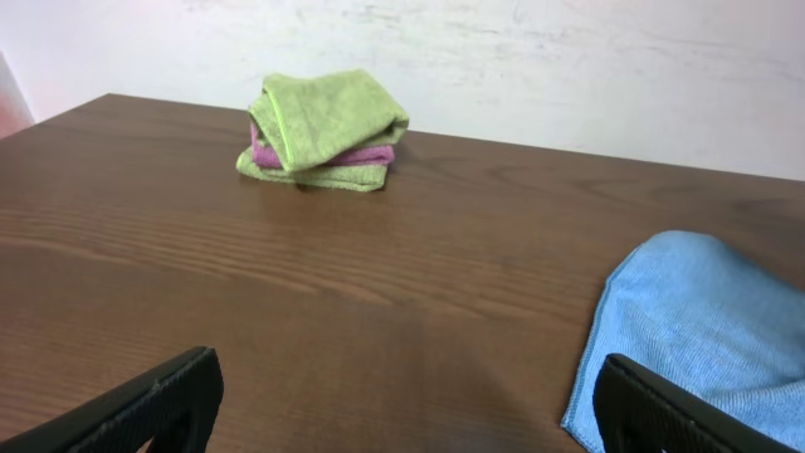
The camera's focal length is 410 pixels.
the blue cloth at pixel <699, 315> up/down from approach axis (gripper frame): down 5.8 in
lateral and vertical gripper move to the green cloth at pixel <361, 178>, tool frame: left 2.0 in, down 3.2 in
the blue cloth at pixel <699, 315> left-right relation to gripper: right
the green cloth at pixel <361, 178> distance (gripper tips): 14.9 in
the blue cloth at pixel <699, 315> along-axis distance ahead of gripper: 8.1 in
